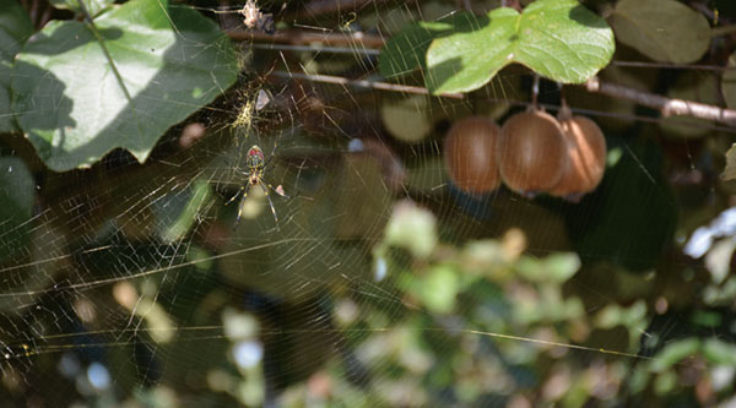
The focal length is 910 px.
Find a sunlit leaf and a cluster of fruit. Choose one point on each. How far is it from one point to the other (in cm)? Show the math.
Sunlit leaf: pixel (412, 229), depth ≈ 88.3 cm
Cluster of fruit: pixel (526, 154), depth ≈ 64.6 cm
Difference across the image ≈ 9.1 cm
Depth difference = 88.3 − 64.6 = 23.7 cm
Straight-line distance = √(difference across the image² + depth difference²) = √(9.1² + 23.7²) = 25.4 cm
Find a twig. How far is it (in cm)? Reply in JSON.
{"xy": [362, 83], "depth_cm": 62.3}
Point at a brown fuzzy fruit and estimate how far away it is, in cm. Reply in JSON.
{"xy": [531, 152], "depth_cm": 64.7}
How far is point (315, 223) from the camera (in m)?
0.74
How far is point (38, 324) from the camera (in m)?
0.67
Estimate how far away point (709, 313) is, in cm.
95.8
